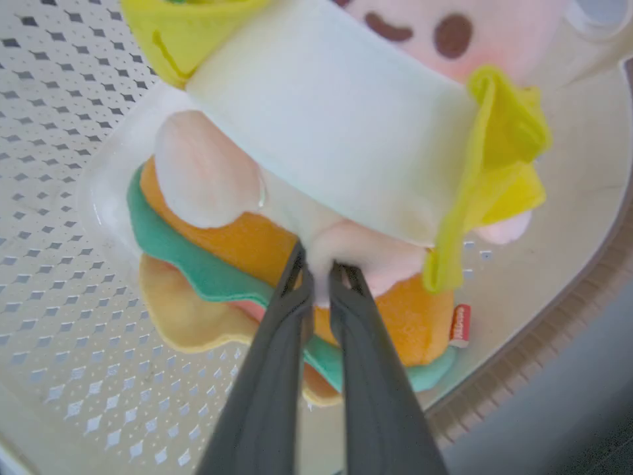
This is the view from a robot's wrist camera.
Order the surface at x=116, y=355 and the surface at x=128, y=164 by distance to the camera: which is closest? surface at x=116, y=355
Order the surface at x=108, y=131 and the surface at x=103, y=349 by distance to the camera: which is closest? surface at x=103, y=349
Estimate how far the surface at x=108, y=131 lies from the surface at x=128, y=164 in the physical scene. I need it in centimeters. Just the number. 2.7
is the camera less than 13 cm away from the surface at x=104, y=94
True or false? False
Depth of the surface at x=134, y=118 from the viewer? I need it in centimeters. Just the number. 23.9
Distance of the surface at x=107, y=182 from the lens? I need it in centimeters. Just the number. 24.8
